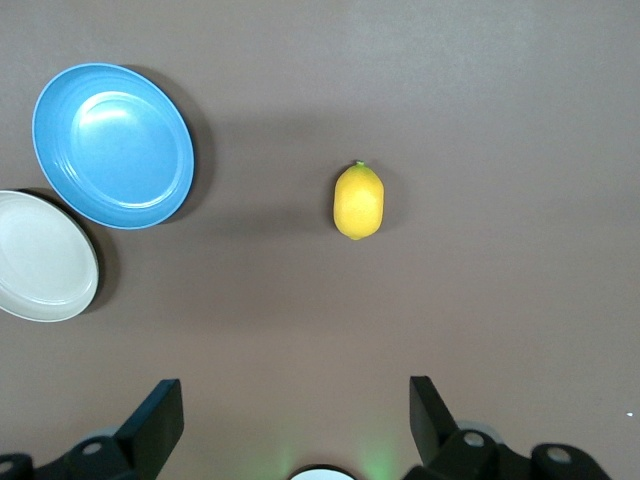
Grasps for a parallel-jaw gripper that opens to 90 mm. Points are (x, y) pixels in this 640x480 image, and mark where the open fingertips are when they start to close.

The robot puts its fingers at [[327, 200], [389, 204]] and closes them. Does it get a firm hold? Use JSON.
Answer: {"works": true}

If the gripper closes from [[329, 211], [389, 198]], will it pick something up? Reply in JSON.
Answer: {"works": true}

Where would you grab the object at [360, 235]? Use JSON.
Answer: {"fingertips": [[326, 200], [391, 200]]}

